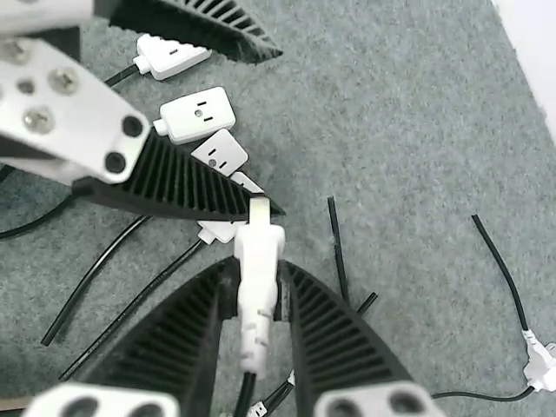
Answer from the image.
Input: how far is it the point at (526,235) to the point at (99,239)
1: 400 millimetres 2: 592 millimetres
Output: 1
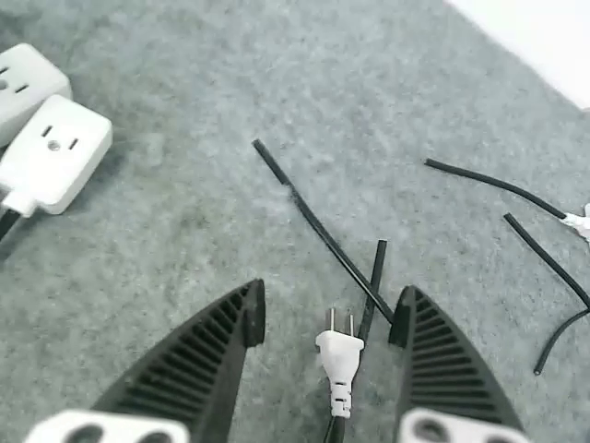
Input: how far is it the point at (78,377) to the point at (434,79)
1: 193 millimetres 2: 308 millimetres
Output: 2
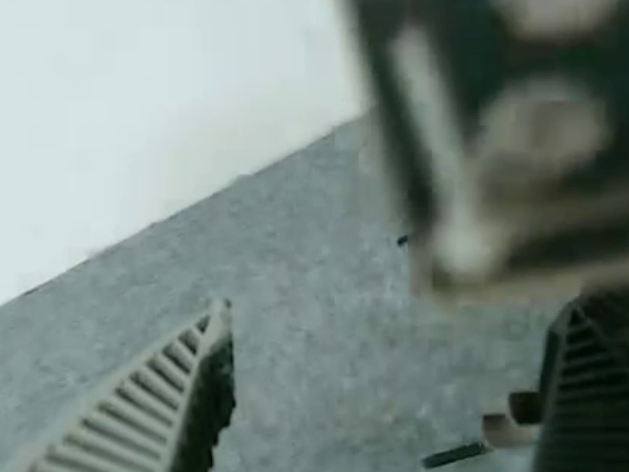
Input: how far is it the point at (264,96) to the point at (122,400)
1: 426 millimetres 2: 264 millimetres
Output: 1
